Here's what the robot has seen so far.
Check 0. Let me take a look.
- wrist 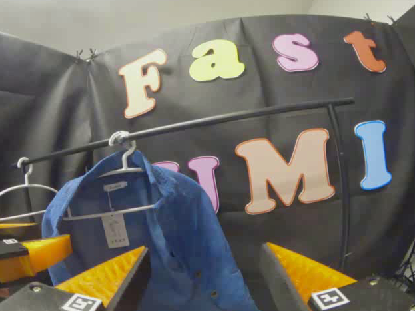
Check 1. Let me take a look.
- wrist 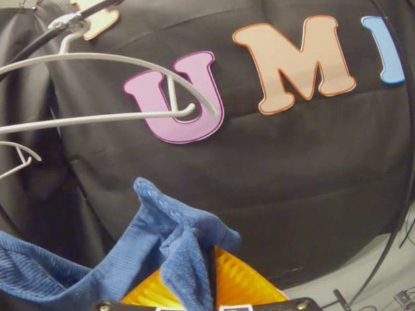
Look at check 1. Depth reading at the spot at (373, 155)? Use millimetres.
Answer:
From the lens, the spot at (373, 155) is about 610 millimeters away.
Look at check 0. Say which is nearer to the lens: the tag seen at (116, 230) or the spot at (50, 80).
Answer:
Comparing the tag seen at (116, 230) with the spot at (50, 80), the nearer to the camera is the tag seen at (116, 230).
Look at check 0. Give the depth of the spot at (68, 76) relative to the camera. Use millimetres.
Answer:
The spot at (68, 76) sits 828 millimeters from the camera.
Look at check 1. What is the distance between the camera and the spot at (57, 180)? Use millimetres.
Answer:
The spot at (57, 180) appears at a camera distance of 600 millimeters.
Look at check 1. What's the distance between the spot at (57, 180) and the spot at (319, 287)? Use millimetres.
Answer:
Between the spot at (57, 180) and the spot at (319, 287), the distance is 1382 millimeters.
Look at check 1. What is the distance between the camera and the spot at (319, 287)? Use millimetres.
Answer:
Looking through the camera, the spot at (319, 287) is about 845 millimeters away.
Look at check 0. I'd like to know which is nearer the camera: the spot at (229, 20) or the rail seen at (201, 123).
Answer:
Between the rail seen at (201, 123) and the spot at (229, 20), the nearer to the camera turns out to be the rail seen at (201, 123).
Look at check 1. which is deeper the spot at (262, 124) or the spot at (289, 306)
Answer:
In terms of distance to the camera, between the spot at (262, 124) and the spot at (289, 306) the larger belongs to the spot at (262, 124).
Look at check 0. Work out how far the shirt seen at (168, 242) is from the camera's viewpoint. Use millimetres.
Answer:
From where the picture was taken, the shirt seen at (168, 242) is about 430 millimeters away.
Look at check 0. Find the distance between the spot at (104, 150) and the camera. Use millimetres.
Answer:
Looking through the camera, the spot at (104, 150) is about 919 millimeters away.
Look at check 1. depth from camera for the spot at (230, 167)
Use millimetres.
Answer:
The distance from the camera to the spot at (230, 167) is 681 millimeters.
